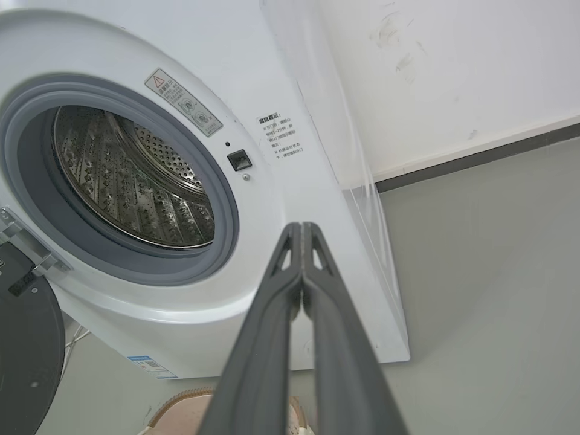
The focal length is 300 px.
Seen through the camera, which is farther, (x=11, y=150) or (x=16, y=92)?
(x=11, y=150)

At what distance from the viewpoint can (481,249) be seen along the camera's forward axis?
0.678 metres

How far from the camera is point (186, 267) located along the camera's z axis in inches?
19.40

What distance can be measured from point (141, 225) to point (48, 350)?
328mm

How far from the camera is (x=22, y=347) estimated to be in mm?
469

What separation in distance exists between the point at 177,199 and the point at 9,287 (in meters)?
0.443

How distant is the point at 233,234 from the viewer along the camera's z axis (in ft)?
1.395

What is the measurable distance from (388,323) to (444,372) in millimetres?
164

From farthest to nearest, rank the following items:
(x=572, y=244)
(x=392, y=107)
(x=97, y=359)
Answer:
(x=97, y=359)
(x=392, y=107)
(x=572, y=244)

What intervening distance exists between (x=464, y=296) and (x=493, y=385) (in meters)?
0.181

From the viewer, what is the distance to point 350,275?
0.413 meters

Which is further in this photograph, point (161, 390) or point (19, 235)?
point (161, 390)

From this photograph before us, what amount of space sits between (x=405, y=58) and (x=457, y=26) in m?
0.134

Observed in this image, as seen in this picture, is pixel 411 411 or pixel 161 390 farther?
pixel 161 390

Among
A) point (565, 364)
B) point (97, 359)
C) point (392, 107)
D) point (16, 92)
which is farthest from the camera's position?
point (97, 359)

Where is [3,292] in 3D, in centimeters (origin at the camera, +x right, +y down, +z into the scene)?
(-44.2, 11.6, 45.5)

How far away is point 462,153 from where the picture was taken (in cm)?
87.3

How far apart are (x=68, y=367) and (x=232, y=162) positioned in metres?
1.129

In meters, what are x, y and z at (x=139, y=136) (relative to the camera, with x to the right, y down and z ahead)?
(-0.405, -0.219, 0.804)

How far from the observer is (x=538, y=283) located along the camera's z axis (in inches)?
22.10

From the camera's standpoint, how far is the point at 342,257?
0.395 metres

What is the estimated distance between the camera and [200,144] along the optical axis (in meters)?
0.347

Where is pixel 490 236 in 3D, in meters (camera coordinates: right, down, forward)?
(0.474, 0.045, 0.691)
